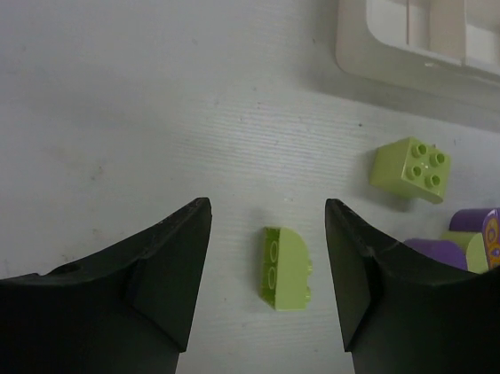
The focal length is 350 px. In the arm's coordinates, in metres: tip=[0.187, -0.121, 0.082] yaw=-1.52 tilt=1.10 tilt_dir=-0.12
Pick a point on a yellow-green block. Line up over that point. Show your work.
Yellow-green block: at (411, 169)
Going straight down, the gripper lands at: (237, 214)
Error right in the picture ≈ 0.106 m
Error up in the picture ≈ 0.028 m
Picture right, in the arm's axes = (cos(yaw), sin(yaw)) = (cos(-1.52), sin(-1.52)) = (0.051, -0.999)
Picture up, in the arm's axes = (-sin(yaw), cos(yaw)) = (0.999, 0.051)
Move = error right × picture right + error up × picture up = 0.106 × (0.051, -0.999) + 0.028 × (0.999, 0.051) = (0.033, -0.104) m
Goal = tip + move = (0.187, -0.121) + (0.033, -0.104) = (0.220, -0.225) m
Distance to move = √(0.033² + (-0.104)²) = 0.109 m
Already lined up (within 0.02 m)? 0.109 ≥ 0.02, so no
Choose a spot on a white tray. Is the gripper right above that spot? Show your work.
White tray: at (486, 20)
Going straight down, the gripper lands at: (237, 214)
Error right in the picture ≈ 0.223 m
Error up in the picture ≈ 0.177 m
Picture right, in the arm's axes = (cos(yaw), sin(yaw)) = (cos(-1.52), sin(-1.52)) = (0.051, -0.999)
Picture up, in the arm's axes = (-sin(yaw), cos(yaw)) = (0.999, 0.051)
Move = error right × picture right + error up × picture up = 0.223 × (0.051, -0.999) + 0.177 × (0.999, 0.051) = (0.188, -0.214) m
Goal = tip + move = (0.187, -0.121) + (0.188, -0.214) = (0.375, -0.335) m
Distance to move = √(0.188² + (-0.214)²) = 0.285 m
Lined up (within 0.02 m)? 0.285 ≥ 0.02, so no
